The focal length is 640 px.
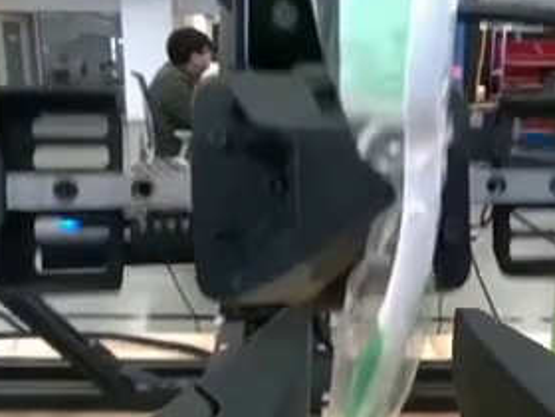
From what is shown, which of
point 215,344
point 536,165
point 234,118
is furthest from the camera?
point 215,344

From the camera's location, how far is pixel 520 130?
0.201 metres

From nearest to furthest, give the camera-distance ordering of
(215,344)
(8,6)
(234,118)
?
(234,118) → (215,344) → (8,6)

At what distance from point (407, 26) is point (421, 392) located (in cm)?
54.6

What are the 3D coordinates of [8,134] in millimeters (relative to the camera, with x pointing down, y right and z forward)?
(-21, -75, 186)

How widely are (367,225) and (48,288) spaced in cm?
10.5

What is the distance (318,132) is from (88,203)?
0.262 feet

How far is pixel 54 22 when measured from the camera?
5039 millimetres

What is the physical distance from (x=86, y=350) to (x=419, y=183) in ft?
1.770

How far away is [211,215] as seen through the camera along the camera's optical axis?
171mm

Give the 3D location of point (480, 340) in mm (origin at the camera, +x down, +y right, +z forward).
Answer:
(18, 28, 86)

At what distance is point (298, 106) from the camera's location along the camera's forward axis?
16.6cm

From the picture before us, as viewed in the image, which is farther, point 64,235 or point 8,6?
point 8,6

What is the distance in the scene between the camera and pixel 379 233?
12.3 centimetres

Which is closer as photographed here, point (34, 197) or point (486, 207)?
point (34, 197)

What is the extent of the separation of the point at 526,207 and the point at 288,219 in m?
0.090

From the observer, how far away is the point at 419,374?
0.621 metres

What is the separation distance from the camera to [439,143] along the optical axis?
0.104 m

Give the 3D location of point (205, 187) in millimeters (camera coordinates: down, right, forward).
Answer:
(-5, -19, 171)

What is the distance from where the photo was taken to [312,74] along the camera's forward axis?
0.673 feet

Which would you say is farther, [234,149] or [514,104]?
[514,104]

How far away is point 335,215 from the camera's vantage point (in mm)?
134

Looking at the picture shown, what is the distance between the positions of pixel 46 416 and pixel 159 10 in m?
4.889
